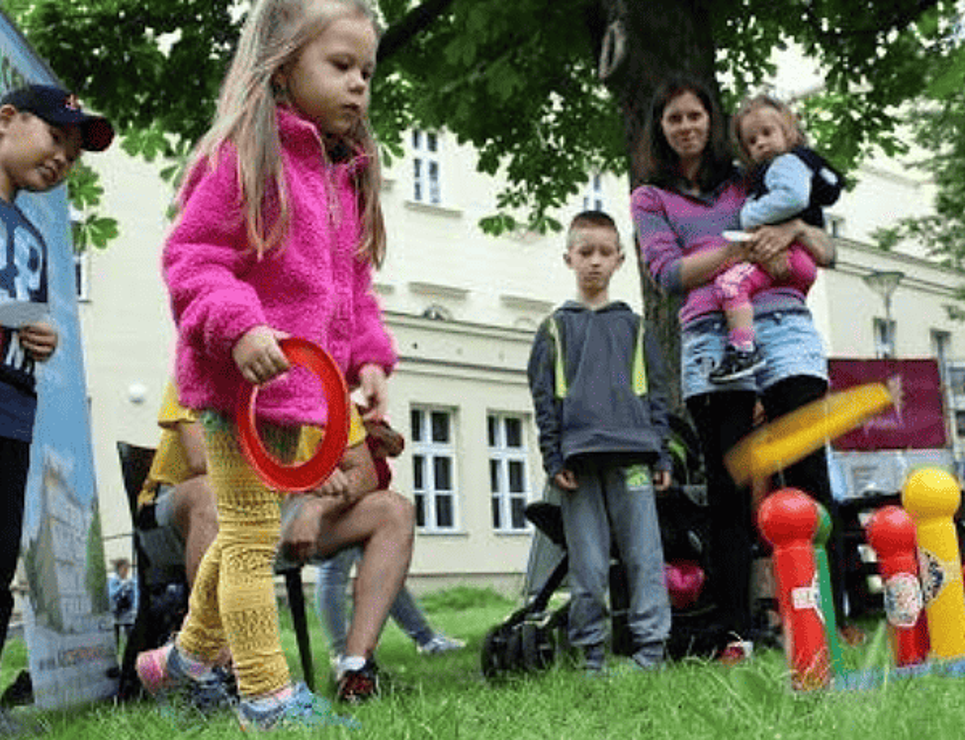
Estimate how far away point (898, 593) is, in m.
3.361
